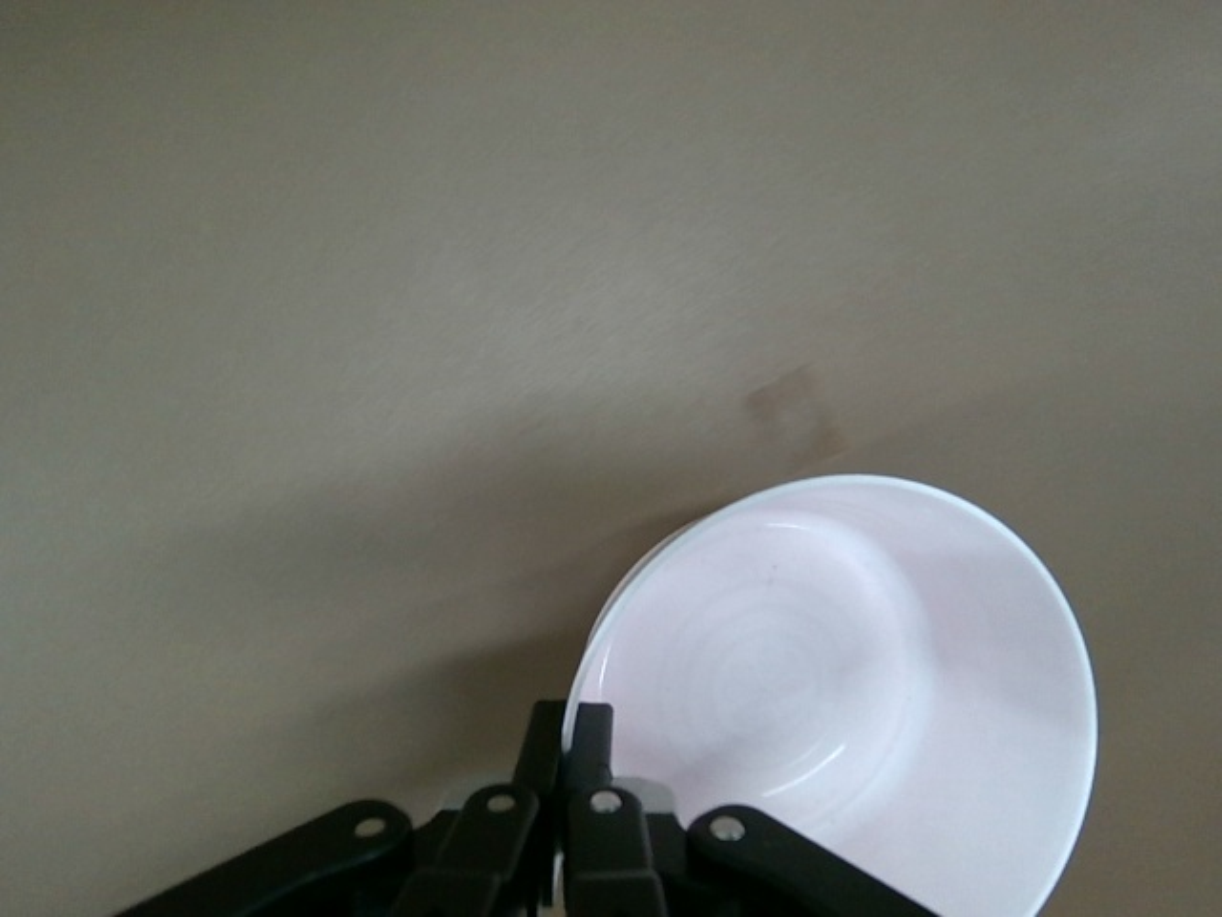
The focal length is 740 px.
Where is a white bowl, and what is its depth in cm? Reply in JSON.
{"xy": [846, 658], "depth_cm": 20.3}
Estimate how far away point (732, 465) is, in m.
0.221
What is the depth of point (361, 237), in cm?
20.6
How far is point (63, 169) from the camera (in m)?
0.197
